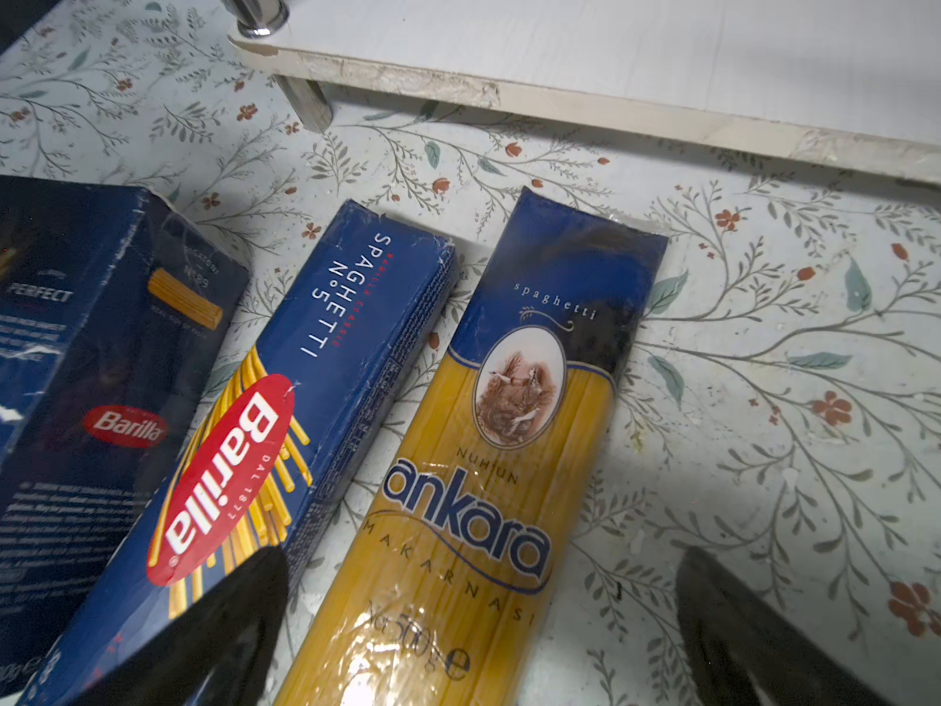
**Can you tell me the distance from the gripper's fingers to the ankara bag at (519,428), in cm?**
8.2 cm

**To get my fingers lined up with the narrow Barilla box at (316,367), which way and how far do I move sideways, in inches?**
Left: 2.8 in

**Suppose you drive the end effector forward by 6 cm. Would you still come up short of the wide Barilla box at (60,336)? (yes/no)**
Yes

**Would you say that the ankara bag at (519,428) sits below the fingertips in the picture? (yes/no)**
No

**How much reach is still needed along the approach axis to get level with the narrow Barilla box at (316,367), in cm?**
9.3 cm

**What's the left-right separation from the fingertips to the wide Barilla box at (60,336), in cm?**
Left: 16.5 cm

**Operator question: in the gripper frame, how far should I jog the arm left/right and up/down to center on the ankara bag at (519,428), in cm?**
Right: 1.8 cm, down: 2.1 cm

